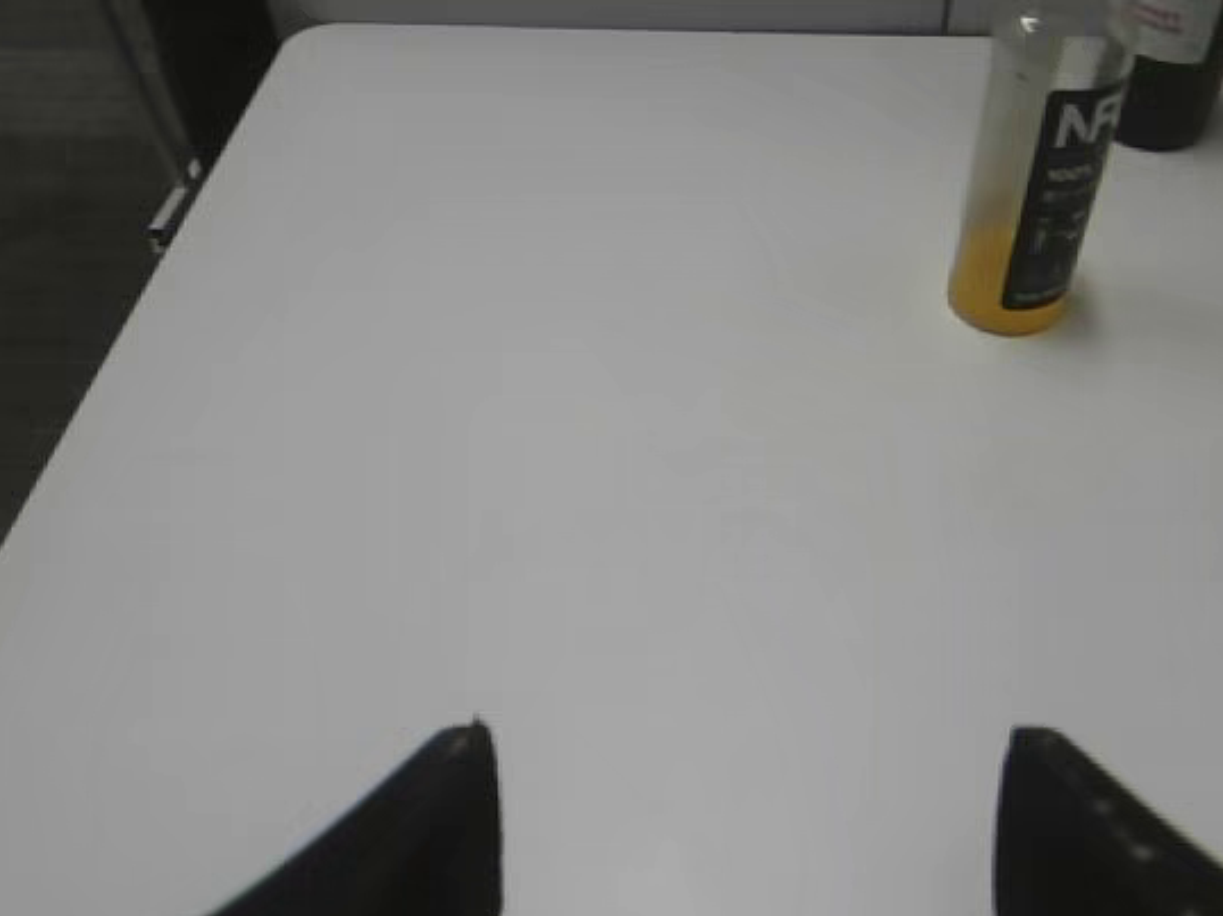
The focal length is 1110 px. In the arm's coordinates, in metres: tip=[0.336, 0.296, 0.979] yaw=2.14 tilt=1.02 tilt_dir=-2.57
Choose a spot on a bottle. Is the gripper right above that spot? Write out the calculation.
Bottle: pixel (1062, 51)
Where the gripper would land: below the picture
Offset right in the picture ≈ 0.116 m
Offset up in the picture ≈ 0.334 m
Picture right, in the arm's axes = (cos(yaw), sin(yaw)) = (cos(2.14), sin(2.14)) = (-0.539, 0.842)
Picture up, in the arm's axes = (-sin(yaw), cos(yaw)) = (-0.842, -0.539)
Move = offset right × picture right + offset up × picture up = 0.116 × (-0.539, 0.842) + 0.334 × (-0.842, -0.539) = (-0.344, -0.082) m
Target = tip + move = (0.336, 0.296) + (-0.344, -0.082) = (-0.008, 0.214) m
Length of the move = √((-0.344)² + (-0.082)²) = 0.354 m
Lined up (within 0.02 m)? 0.354 ≥ 0.02, so no
